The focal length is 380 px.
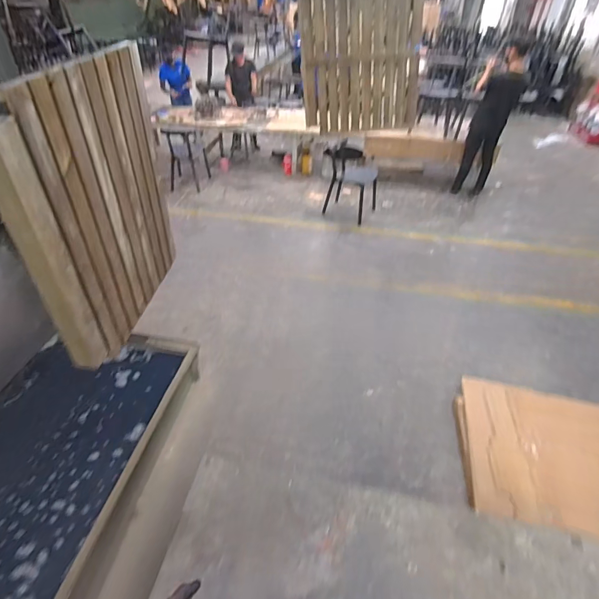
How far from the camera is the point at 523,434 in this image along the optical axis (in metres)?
2.423

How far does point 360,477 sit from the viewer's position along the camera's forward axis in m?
2.250

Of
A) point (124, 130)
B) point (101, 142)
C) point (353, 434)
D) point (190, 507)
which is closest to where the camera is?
point (101, 142)

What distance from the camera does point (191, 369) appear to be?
7.812 feet

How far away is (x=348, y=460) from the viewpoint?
2302 millimetres

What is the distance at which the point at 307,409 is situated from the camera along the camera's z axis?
8.020 ft

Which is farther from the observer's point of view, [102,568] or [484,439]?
[484,439]

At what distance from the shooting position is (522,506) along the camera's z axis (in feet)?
7.016

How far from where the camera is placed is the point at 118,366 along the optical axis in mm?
2275

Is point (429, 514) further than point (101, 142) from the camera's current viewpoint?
Yes

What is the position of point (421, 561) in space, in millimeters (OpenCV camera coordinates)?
(408, 886, 1383)

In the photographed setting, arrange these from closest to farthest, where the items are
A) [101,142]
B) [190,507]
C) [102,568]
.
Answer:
[101,142] < [190,507] < [102,568]

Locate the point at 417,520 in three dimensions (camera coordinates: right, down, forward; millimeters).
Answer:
(418, 792, 1457)

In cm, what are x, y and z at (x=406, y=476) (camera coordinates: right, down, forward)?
(59.8, 99.6, 227.0)

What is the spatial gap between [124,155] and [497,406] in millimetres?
2514

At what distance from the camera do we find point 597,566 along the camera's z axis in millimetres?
1416

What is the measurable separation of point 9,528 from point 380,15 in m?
2.981

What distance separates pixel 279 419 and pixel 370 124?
1900 millimetres

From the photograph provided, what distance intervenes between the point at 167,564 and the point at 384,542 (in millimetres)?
748

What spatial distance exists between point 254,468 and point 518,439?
1681mm

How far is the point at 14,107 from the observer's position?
0.657m

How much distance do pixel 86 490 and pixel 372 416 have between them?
1.619 metres

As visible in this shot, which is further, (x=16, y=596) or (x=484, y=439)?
(x=484, y=439)
